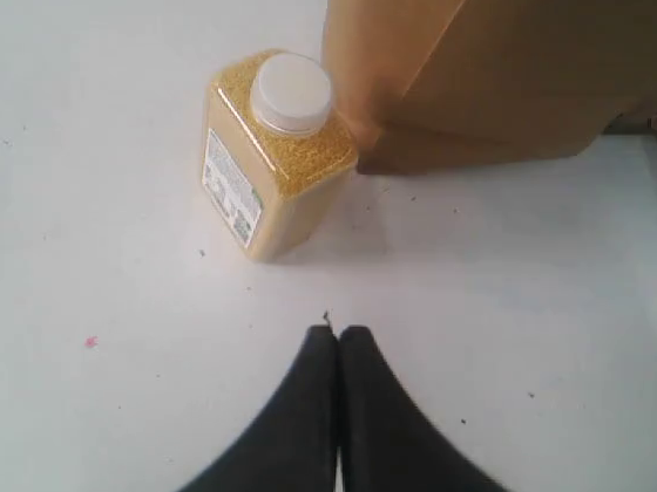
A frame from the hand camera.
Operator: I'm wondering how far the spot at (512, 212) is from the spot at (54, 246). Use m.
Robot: Roughly 0.34 meters
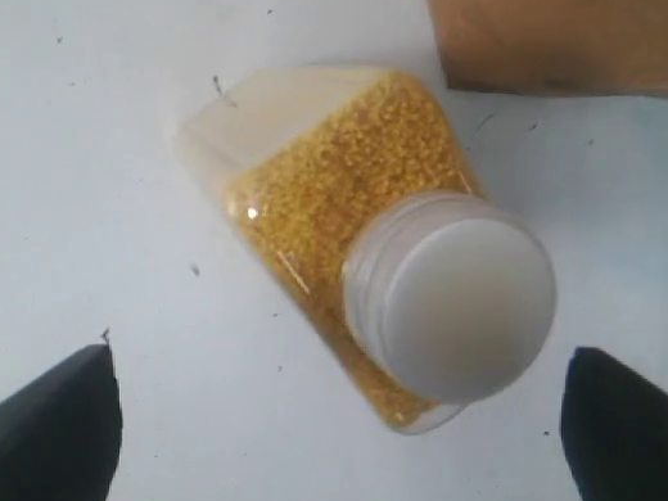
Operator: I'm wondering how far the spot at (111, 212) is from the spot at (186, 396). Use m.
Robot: Roughly 0.09 meters
